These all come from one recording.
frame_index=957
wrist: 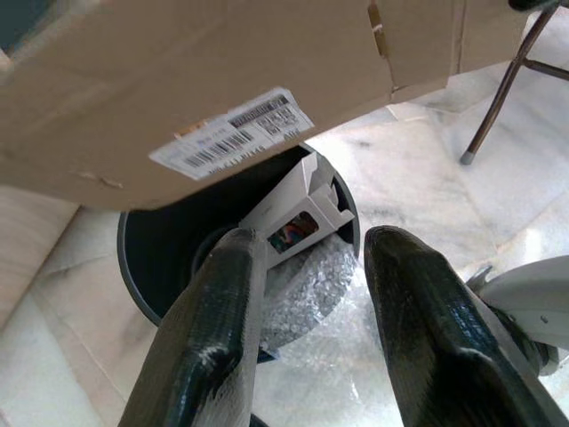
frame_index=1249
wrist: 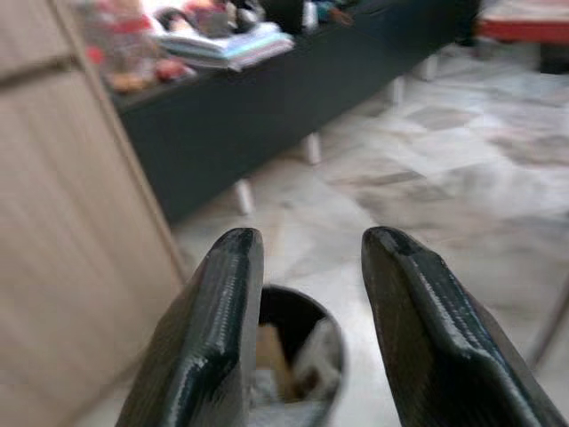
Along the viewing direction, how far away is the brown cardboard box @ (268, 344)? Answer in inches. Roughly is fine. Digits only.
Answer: 24
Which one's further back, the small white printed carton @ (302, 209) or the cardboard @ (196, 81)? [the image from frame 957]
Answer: small white printed carton
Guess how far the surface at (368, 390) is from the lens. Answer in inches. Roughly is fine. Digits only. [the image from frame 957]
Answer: 25
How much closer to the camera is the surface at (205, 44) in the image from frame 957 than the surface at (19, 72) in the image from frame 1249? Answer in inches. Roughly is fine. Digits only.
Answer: 12
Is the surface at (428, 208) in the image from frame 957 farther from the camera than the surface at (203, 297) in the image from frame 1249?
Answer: Yes.
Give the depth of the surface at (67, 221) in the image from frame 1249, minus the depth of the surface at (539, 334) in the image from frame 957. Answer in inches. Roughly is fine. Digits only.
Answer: 11
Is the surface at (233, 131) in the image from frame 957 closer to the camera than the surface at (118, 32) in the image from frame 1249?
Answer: Yes.
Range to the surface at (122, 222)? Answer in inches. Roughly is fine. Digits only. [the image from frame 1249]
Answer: 26
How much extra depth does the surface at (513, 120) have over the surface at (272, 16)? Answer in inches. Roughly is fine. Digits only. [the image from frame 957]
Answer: 28
